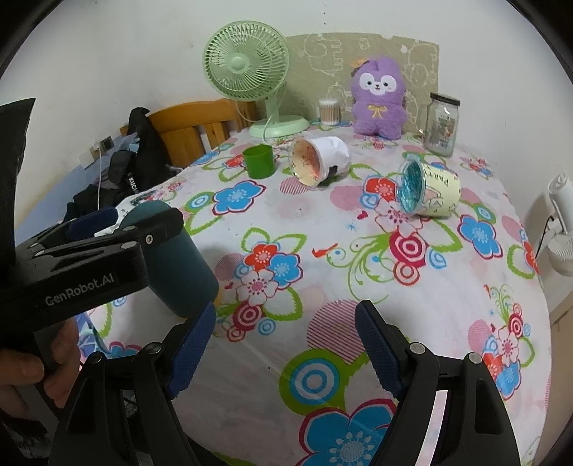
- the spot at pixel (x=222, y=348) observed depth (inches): 6.8
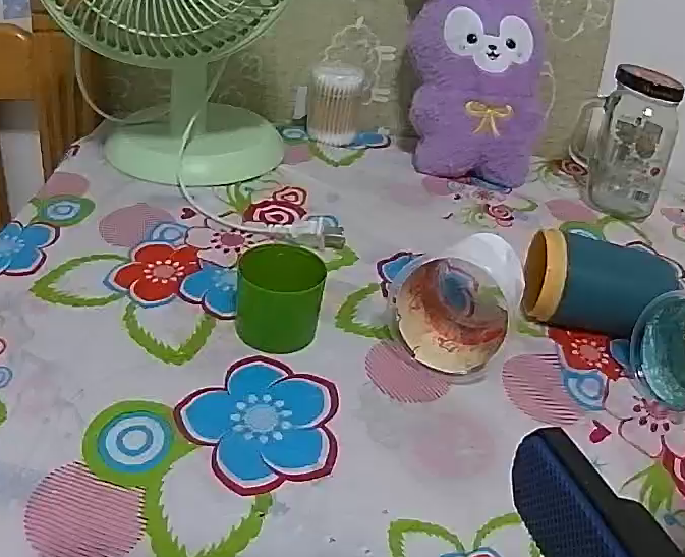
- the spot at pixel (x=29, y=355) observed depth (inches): 12.9
